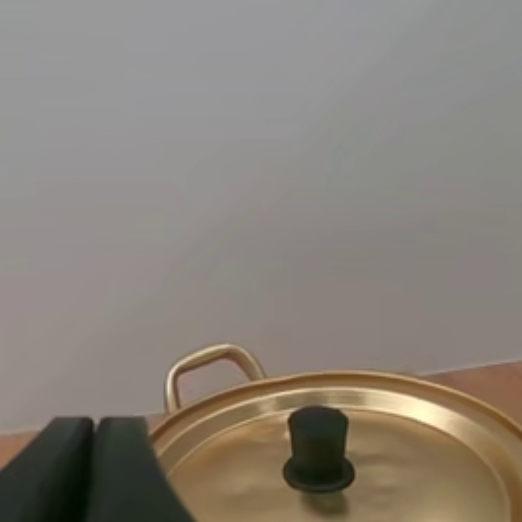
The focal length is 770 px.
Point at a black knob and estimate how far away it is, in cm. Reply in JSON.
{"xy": [316, 467], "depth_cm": 28.4}
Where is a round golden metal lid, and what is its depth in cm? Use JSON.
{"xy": [448, 519], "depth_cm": 26.7}
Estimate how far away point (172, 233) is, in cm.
46.8
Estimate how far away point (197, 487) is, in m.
0.31
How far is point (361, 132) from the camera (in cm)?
45.6
